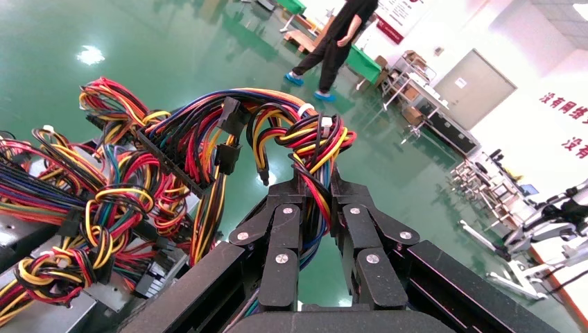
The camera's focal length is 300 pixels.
The spot at 134,208 farther than the spot at 489,297 by? Round it.
15 centimetres.
nearer the camera? the spot at 87,91 or the spot at 296,228
The spot at 296,228.
Depth order question: does the spot at 50,301 come after the spot at 504,282 going away from the camera? Yes or no?
No.
How far does the spot at 144,245 lie from the point of view of this shot? Round it.
28 centimetres.
